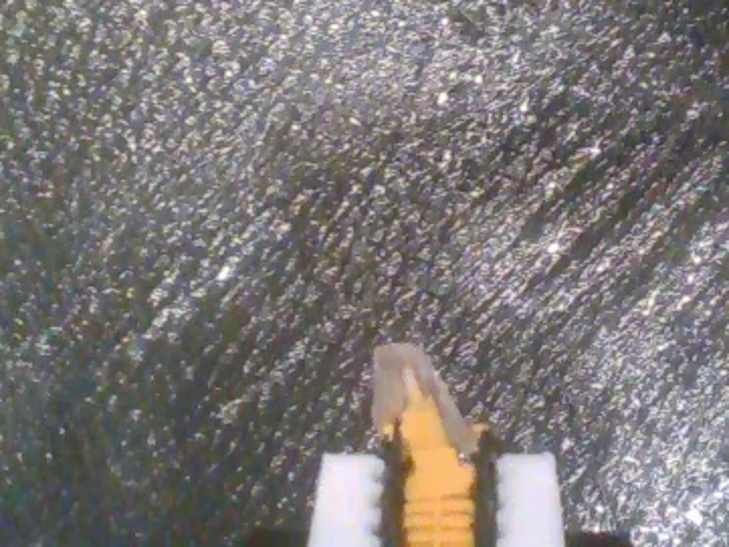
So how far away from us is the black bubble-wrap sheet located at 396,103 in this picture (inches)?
15.8
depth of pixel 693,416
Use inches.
15.4
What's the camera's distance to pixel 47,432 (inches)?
16.1
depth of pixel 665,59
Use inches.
15.6
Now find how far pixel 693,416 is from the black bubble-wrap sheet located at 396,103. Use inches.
5.5
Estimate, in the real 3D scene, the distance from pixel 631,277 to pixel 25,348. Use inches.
7.8
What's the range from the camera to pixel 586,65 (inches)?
15.6
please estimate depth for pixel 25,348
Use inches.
16.1
